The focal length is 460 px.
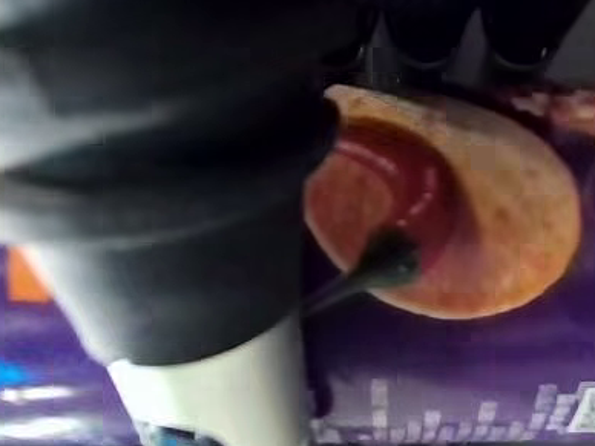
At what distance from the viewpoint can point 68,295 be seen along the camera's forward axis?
0.206ft

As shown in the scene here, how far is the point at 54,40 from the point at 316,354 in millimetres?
59

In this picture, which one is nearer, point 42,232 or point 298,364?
point 42,232

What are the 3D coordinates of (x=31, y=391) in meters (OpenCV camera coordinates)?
(-0.046, 0.030, 0.084)

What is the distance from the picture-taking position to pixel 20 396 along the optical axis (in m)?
0.085

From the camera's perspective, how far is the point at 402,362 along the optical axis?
0.079 metres

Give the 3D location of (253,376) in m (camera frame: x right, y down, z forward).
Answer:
(-0.006, 0.022, 0.067)

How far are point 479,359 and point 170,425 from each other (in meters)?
0.051

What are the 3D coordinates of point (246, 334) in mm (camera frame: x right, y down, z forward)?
(-7, 16, 66)

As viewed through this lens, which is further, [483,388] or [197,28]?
[483,388]

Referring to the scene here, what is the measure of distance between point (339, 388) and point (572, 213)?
0.051 metres

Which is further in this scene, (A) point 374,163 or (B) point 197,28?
(A) point 374,163

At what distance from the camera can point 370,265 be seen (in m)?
0.079

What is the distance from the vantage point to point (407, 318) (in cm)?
7.9

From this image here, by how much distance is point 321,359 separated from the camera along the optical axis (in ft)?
0.263

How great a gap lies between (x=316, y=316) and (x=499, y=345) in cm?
3.2

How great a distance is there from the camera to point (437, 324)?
0.079 metres

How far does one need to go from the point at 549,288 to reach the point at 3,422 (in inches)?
3.95

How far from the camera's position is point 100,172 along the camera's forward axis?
53mm

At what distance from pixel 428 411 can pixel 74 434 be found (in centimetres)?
6.5

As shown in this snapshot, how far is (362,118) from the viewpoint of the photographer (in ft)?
0.288
